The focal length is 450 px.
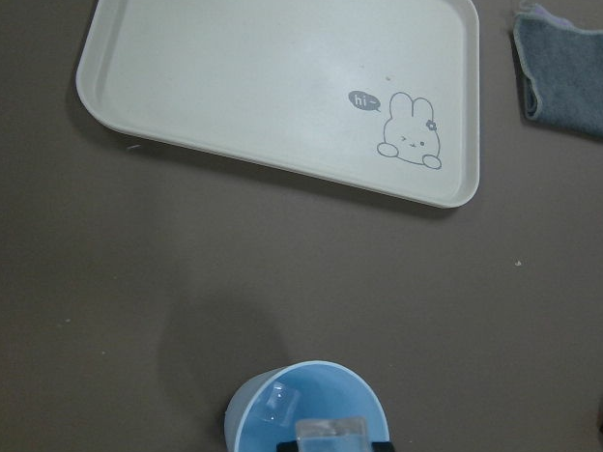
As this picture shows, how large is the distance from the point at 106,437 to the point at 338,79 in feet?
0.97

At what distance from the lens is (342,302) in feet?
1.04

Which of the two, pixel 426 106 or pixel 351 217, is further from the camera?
pixel 426 106

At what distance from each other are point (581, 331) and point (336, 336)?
226mm

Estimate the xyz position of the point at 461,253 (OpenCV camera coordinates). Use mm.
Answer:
(128, 22, 359)

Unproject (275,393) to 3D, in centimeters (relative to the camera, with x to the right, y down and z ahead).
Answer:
(-1.6, 10.4, 27.8)

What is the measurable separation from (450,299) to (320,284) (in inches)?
4.25

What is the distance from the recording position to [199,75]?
32.2cm

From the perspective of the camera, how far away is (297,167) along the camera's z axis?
0.32m

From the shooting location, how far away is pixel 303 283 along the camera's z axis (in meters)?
0.31

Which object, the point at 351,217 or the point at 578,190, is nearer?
the point at 351,217

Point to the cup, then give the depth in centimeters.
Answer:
(256,419), 27.4 centimeters

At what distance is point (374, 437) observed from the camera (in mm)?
226

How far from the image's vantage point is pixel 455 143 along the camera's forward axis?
0.38 metres

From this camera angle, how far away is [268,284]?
11.90 inches

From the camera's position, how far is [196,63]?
1.062 feet

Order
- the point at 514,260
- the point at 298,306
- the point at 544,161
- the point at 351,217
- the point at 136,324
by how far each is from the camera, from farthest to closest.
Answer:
the point at 544,161, the point at 514,260, the point at 351,217, the point at 298,306, the point at 136,324

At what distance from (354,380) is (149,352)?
0.413 feet
